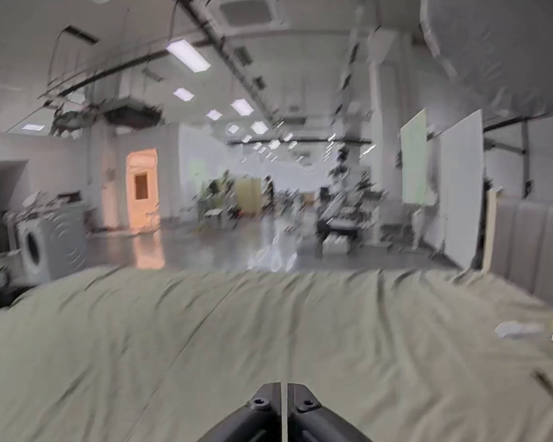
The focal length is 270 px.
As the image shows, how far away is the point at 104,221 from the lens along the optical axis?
261.93 inches

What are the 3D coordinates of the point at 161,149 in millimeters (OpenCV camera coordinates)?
(-3249, -2125, 7033)

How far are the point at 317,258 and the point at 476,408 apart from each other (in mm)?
3106

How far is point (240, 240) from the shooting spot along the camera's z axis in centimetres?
473.1

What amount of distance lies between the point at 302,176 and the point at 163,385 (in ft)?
24.942

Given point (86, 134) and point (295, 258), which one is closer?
point (295, 258)

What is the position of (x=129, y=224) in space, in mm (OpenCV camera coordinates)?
(-4296, -41, 7051)

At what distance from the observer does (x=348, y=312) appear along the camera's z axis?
24.68 inches

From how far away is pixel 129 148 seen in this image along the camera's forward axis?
7.114 meters

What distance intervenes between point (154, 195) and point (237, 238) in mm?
3767

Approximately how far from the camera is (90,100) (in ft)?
19.785

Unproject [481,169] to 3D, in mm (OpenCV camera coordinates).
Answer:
(1971, -603, 2078)

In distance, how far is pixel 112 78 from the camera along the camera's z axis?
620.5 centimetres

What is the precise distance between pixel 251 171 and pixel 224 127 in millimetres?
1734

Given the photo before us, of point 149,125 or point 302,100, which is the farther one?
point 302,100

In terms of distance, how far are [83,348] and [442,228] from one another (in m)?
3.834

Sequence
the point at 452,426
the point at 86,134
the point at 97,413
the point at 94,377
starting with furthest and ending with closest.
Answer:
1. the point at 86,134
2. the point at 94,377
3. the point at 97,413
4. the point at 452,426

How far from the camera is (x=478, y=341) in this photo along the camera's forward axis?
0.429 metres

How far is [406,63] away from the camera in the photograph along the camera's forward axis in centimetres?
531.2

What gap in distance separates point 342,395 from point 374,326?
25.4cm

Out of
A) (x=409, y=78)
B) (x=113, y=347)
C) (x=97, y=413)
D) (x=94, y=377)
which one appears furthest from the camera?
(x=409, y=78)

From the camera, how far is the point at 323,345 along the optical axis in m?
0.480

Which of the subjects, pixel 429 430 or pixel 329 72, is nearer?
pixel 429 430
